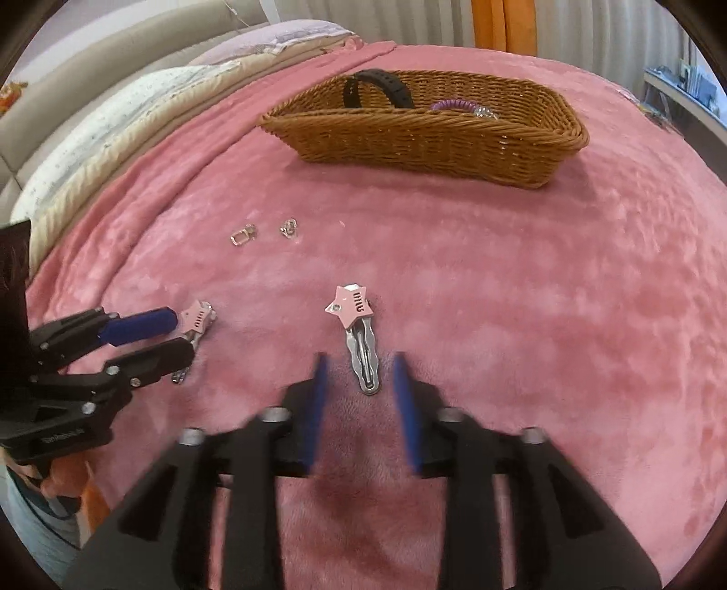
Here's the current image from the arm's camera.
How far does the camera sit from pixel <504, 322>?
Approximately 128 mm.
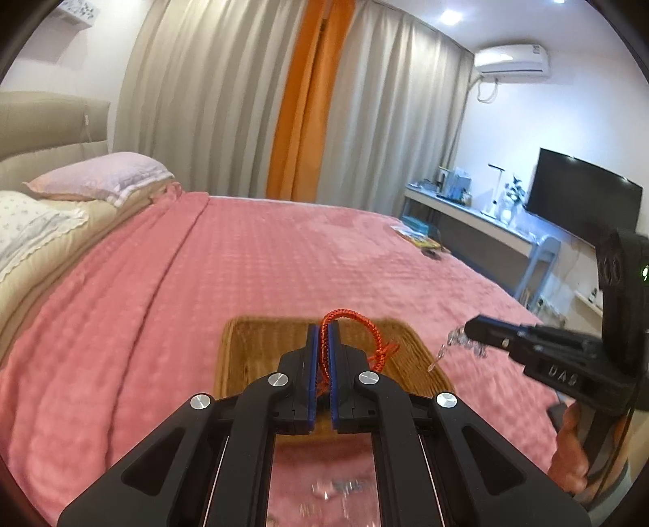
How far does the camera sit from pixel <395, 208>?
Approximately 2293 mm.
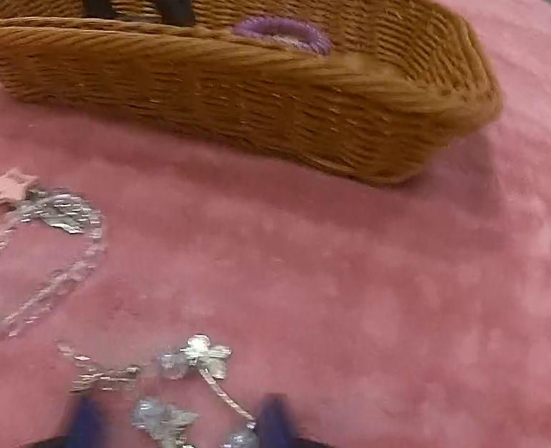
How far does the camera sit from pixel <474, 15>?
Approximately 532 mm.
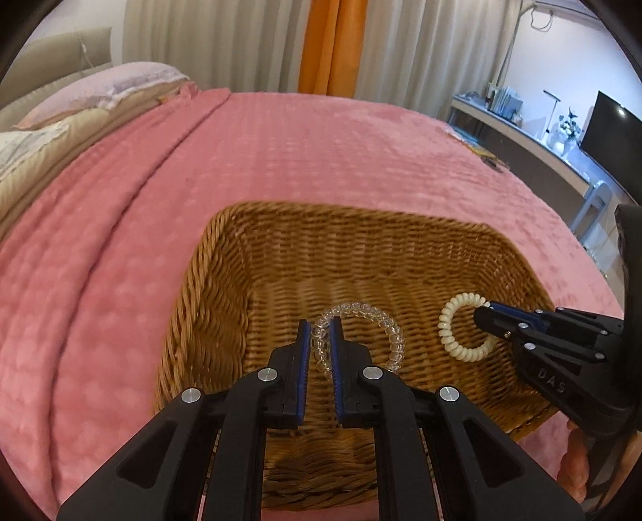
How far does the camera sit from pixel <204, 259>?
Approximately 137 mm.
